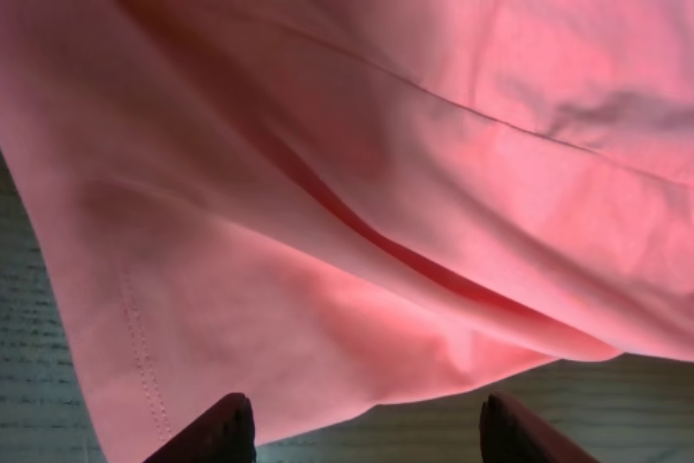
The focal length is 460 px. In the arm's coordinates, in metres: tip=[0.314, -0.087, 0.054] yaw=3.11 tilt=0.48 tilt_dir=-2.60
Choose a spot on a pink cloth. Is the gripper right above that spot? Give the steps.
Pink cloth: at (382, 199)
Going straight down, the gripper lands at: (285, 315)
Gap right in the image ≈ 0.035 m
Gap up in the image ≈ 0.039 m
Image right, in the arm's axes = (cos(yaw), sin(yaw)) = (cos(3.11), sin(3.11)) = (-1.000, 0.032)
Image up, in the arm's axes = (-sin(yaw), cos(yaw)) = (-0.032, -1.000)
Move = gap right × image right + gap up × image up = 0.035 × (-1.000, 0.032) + 0.039 × (-0.032, -1.000) = (-0.036, -0.038) m
New position = tip + move = (0.314, -0.087) + (-0.036, -0.038) = (0.278, -0.125) m
Length of the move = √((-0.036)² + (-0.038)²) = 0.052 m
Lined up (within 0.02 m)? 0.052 ≥ 0.02, so no
